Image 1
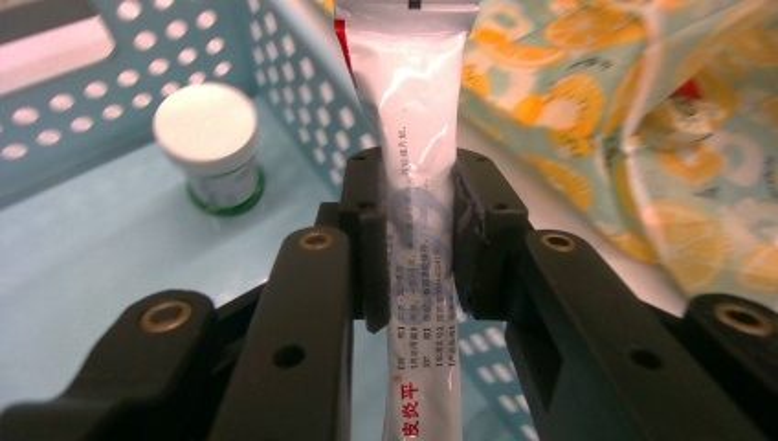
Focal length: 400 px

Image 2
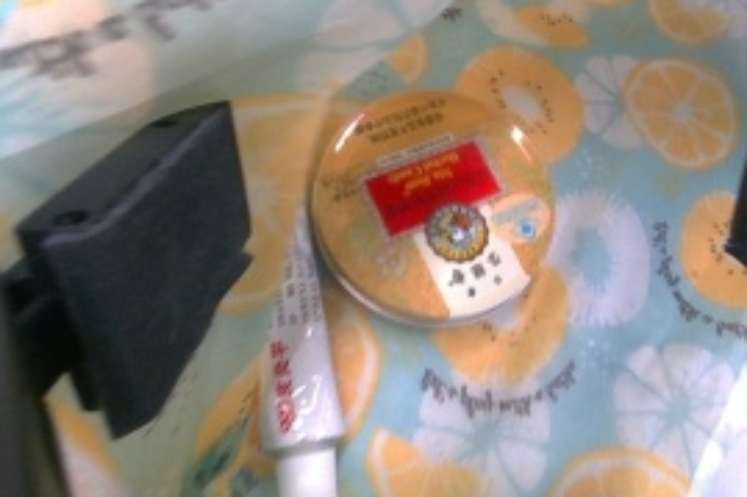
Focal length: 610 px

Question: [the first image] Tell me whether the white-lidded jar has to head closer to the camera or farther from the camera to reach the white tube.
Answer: Closer

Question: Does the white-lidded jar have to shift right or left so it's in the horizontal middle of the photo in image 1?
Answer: Right

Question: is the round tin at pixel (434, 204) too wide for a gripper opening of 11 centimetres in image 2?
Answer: Nope

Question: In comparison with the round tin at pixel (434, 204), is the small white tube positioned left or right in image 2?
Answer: Left

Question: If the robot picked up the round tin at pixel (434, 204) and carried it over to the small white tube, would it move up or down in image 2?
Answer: Down

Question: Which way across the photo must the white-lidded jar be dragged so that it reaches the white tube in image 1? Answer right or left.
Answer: Right

